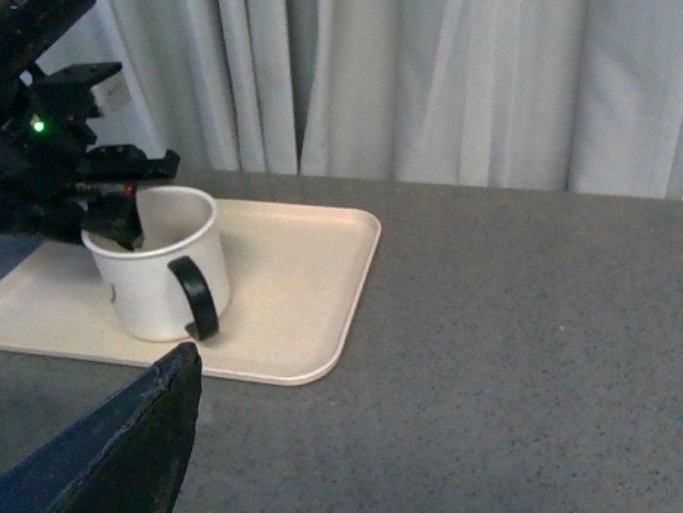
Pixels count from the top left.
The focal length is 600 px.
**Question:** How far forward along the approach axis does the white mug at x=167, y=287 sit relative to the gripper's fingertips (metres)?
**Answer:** About 0.251 metres along the axis.

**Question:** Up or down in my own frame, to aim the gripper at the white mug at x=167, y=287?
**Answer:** The gripper should go down.

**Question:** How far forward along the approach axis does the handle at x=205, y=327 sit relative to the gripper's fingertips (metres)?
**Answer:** About 0.244 metres along the axis.

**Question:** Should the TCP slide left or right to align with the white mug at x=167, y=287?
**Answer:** Confirmed: left.

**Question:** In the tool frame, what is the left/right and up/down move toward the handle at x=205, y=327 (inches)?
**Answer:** Move the gripper 5.6 inches left and 7.6 inches down.

